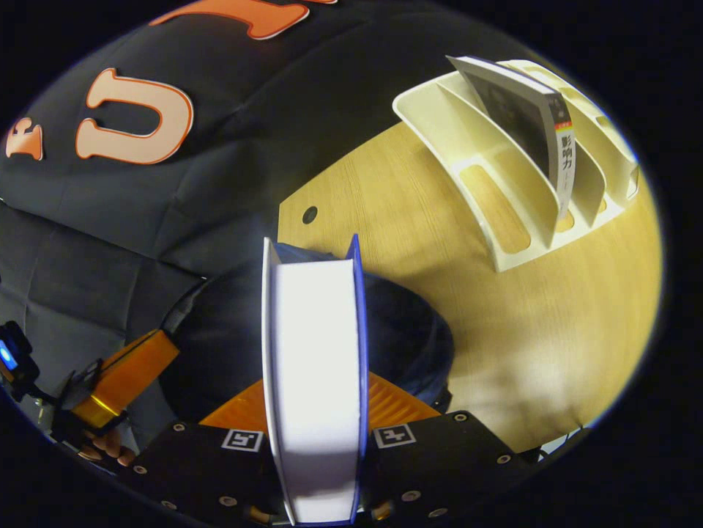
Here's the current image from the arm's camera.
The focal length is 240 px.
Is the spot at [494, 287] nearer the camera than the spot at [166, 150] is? yep
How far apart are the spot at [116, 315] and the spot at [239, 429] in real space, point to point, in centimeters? 86.0 centimetres
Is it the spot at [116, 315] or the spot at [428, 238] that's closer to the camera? the spot at [428, 238]
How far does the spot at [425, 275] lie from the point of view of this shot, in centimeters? 36.1 centimetres
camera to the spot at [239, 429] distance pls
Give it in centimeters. 6.5 centimetres
